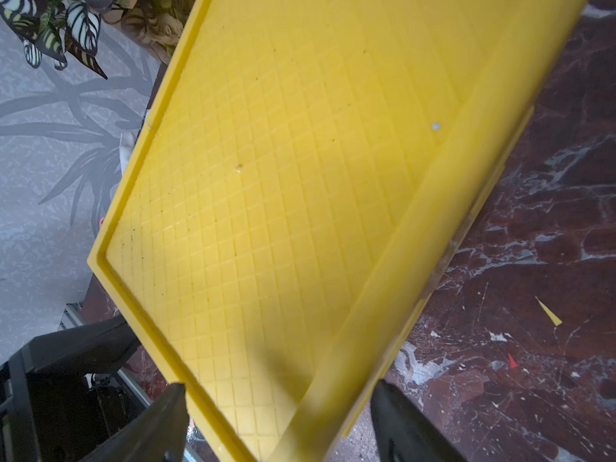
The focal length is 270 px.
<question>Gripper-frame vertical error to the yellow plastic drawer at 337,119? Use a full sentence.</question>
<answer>The up/down offset of the yellow plastic drawer at 337,119 from the tool axis, in the tool frame, is 80 mm up.</answer>
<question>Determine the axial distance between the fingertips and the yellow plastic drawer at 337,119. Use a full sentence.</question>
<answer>The gripper's remaining advance to be level with the yellow plastic drawer at 337,119 is 57 mm.</answer>
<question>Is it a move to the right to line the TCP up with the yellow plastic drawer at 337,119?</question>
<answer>yes</answer>
